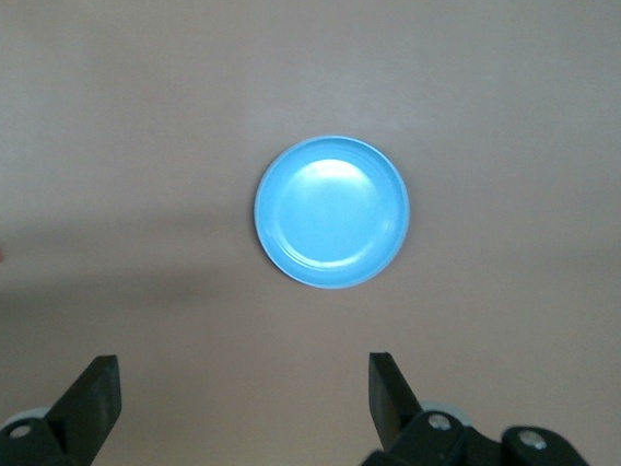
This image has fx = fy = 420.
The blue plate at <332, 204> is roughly 19.7cm across.
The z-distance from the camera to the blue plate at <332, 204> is 56.2cm.
